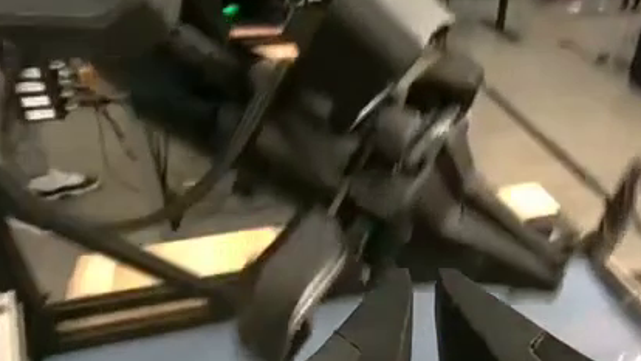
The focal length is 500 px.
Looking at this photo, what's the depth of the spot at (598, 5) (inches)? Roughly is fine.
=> 201
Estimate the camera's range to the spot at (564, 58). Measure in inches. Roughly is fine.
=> 153
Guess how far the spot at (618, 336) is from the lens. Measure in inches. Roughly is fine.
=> 23
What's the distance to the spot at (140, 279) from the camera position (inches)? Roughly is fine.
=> 28
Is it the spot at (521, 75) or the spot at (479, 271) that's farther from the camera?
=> spot at (521, 75)
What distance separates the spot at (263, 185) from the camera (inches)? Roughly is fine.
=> 9
